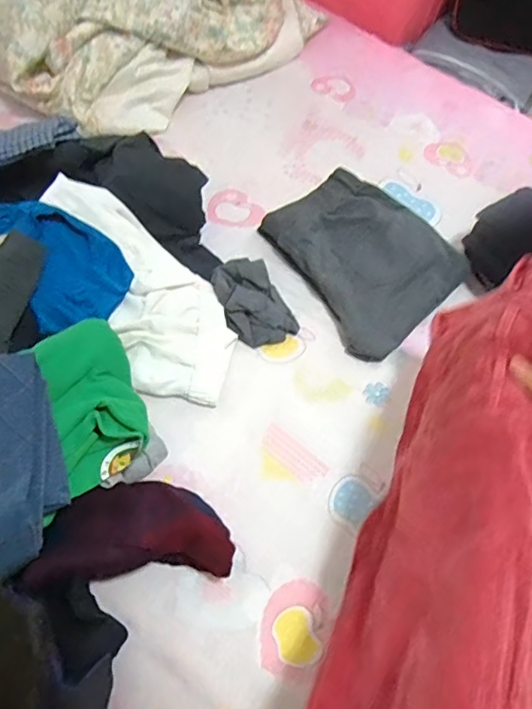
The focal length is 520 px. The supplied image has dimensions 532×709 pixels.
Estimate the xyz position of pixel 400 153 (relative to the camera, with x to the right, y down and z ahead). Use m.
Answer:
(0.273, -0.410, 1.054)

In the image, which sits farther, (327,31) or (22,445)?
(327,31)

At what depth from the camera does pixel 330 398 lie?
749mm

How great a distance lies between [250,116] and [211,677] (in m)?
1.01

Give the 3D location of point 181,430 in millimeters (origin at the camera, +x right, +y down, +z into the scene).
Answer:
(-113, 100, 693)

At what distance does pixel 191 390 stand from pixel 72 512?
217 millimetres

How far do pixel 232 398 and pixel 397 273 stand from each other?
350 millimetres

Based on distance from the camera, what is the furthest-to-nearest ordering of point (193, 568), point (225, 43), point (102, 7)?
1. point (225, 43)
2. point (102, 7)
3. point (193, 568)

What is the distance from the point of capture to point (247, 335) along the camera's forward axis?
77.9 centimetres

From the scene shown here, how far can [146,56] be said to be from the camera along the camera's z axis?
3.384 ft

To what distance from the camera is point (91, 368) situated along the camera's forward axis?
2.093ft

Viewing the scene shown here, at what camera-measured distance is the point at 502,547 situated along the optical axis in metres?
0.40

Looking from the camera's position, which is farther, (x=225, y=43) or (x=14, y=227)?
(x=225, y=43)

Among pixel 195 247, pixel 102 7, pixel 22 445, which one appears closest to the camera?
pixel 22 445

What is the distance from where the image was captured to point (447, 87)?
1217 mm

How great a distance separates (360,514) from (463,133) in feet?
2.88

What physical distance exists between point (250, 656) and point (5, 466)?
1.075ft

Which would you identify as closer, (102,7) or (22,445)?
(22,445)

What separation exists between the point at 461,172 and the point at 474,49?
548mm

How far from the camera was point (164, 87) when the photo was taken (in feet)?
3.48

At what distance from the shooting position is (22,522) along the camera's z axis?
1.743ft

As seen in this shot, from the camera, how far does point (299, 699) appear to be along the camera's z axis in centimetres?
55.4

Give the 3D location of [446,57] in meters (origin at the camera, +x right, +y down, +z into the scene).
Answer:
(0.465, -0.764, 1.321)
